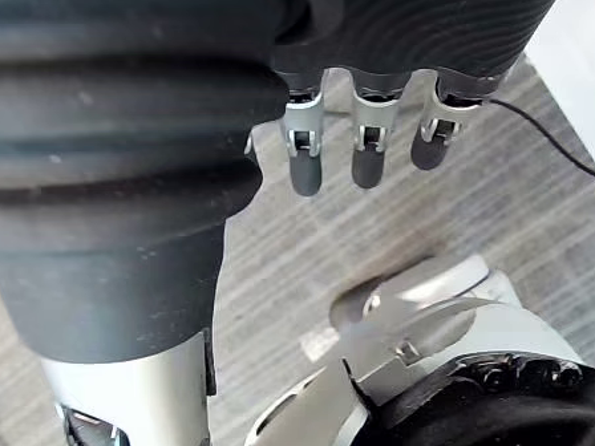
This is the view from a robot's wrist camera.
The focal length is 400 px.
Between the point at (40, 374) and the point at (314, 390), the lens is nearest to the point at (314, 390).
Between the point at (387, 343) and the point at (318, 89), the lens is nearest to the point at (318, 89).
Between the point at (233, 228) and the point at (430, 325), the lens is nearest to the point at (430, 325).
